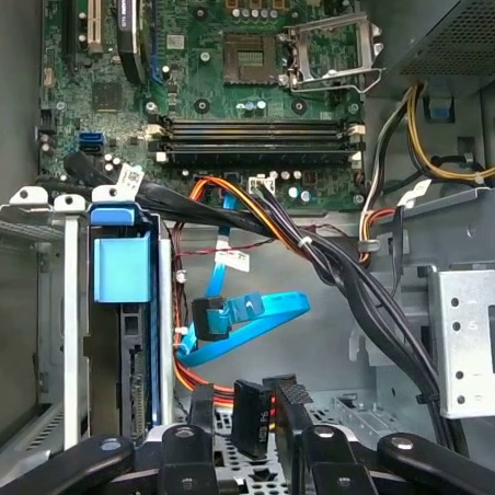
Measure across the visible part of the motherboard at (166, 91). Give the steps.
Actual span: about 24.2 cm
Edges: (42, 91), (360, 91)
Apparent span = 360 - 42 = 318 px
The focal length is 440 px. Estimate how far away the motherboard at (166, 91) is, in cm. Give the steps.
Depth = focal length * actual span / apparent span = 440 * 24.2 / 318 = 33.5 cm
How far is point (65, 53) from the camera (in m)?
0.32
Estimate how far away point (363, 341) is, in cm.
28.2
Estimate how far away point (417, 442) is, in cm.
10.9
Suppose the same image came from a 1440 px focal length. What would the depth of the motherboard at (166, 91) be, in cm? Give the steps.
Depth = focal length * actual span / apparent span = 1440 * 24.2 / 318 = 109.6 cm
